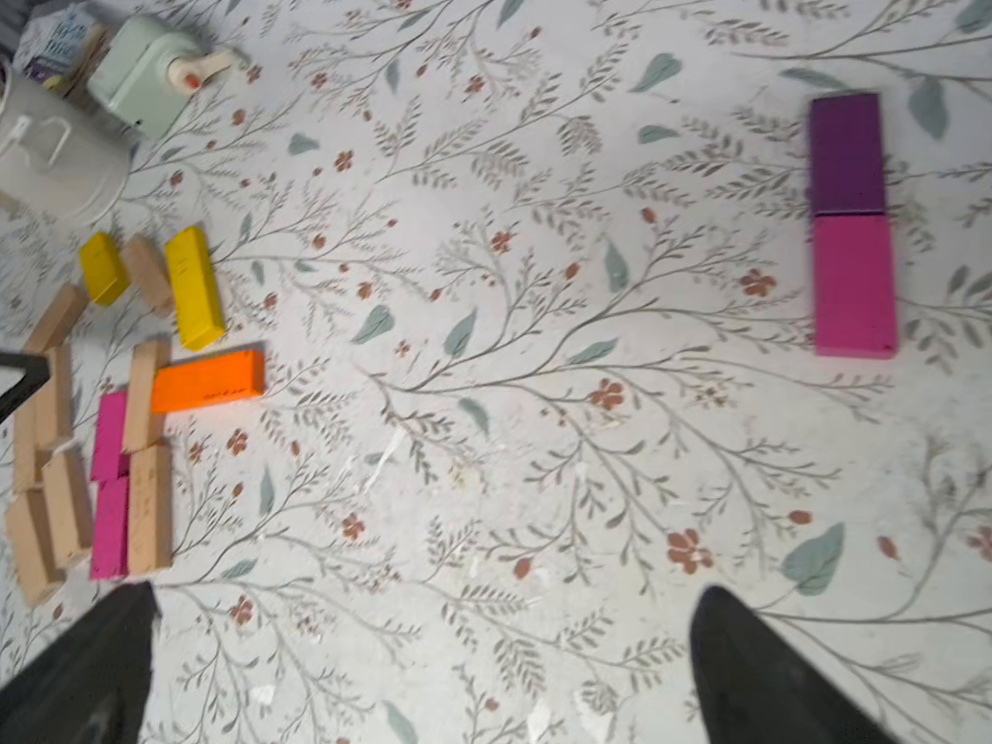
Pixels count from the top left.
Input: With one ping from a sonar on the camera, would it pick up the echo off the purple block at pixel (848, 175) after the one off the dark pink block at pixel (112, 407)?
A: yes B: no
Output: B
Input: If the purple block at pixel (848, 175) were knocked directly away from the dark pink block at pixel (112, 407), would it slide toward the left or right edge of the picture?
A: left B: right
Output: B
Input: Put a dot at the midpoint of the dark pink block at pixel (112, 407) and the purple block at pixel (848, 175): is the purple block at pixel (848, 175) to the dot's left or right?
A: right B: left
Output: A
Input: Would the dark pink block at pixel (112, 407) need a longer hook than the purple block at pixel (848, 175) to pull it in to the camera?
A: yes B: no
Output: A
